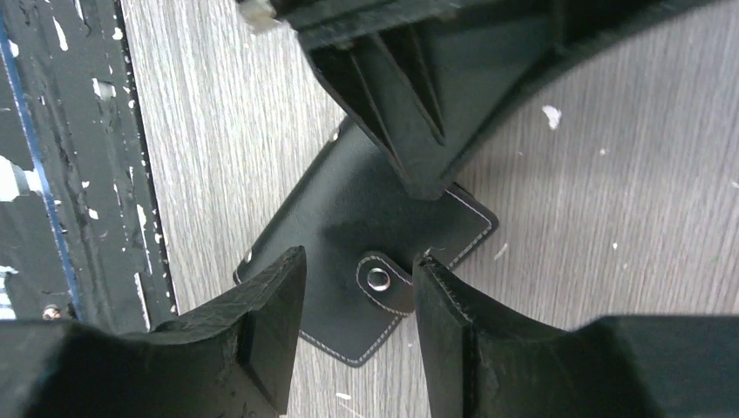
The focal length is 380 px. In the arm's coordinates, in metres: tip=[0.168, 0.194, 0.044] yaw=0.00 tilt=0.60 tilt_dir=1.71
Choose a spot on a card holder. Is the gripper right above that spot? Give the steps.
Card holder: pixel (349, 209)
Going straight down, the gripper lands at: (362, 243)
Error right in the image ≈ -0.006 m
Error up in the image ≈ 0.015 m
Image right, in the arm's axes = (cos(yaw), sin(yaw)) = (cos(0.00), sin(0.00)) = (1.000, 0.000)
Image up, in the arm's axes = (-sin(yaw), cos(yaw)) = (0.000, 1.000)
Move = error right · image right + error up · image up = -0.006 · (1.000, 0.000) + 0.015 · (0.000, 1.000) = (-0.006, 0.015) m
Target = tip + move = (0.168, 0.194) + (-0.006, 0.015) = (0.162, 0.209) m
Length of the move = √((-0.006)² + 0.015²) = 0.016 m
Lined up (within 0.02 m)? 0.016 < 0.02, so yes
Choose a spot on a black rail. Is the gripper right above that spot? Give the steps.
Black rail: pixel (78, 174)
Going straight down, the gripper lands at: (362, 243)
Error right in the image ≈ -0.153 m
Error up in the image ≈ 0.025 m
Image right, in the arm's axes = (cos(yaw), sin(yaw)) = (cos(0.00), sin(0.00)) = (1.000, 0.000)
Image up, in the arm's axes = (-sin(yaw), cos(yaw)) = (0.000, 1.000)
Move = error right · image right + error up · image up = -0.153 · (1.000, 0.000) + 0.025 · (0.000, 1.000) = (-0.153, 0.025) m
Target = tip + move = (0.168, 0.194) + (-0.153, 0.025) = (0.015, 0.219) m
Length of the move = √((-0.153)² + 0.025²) = 0.155 m
Lined up (within 0.02 m)? 0.155 ≥ 0.02, so no
